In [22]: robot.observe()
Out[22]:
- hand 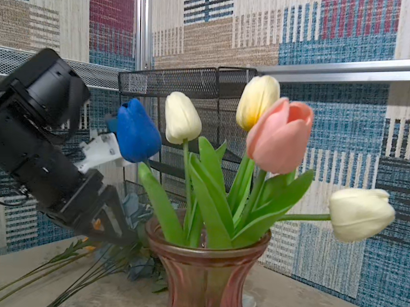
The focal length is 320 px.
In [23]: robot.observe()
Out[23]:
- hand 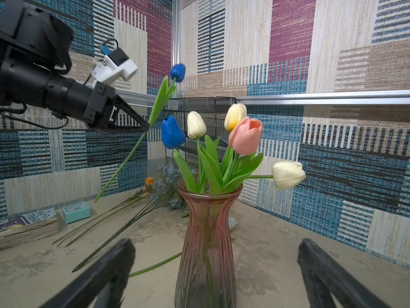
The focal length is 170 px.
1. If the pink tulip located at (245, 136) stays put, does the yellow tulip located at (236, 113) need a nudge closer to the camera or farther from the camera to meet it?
closer
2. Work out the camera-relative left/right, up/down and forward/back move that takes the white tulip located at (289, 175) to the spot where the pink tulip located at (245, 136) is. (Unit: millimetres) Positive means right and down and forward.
(-67, -43, -48)
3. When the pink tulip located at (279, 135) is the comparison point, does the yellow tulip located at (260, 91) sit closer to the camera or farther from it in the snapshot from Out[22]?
farther
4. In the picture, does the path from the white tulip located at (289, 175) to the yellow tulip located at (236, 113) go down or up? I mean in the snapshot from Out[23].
up
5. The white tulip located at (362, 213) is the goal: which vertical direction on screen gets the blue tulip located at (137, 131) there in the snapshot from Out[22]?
down
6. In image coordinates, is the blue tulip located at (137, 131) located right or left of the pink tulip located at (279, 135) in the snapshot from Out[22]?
left
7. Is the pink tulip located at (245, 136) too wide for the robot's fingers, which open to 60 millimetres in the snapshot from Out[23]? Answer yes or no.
no
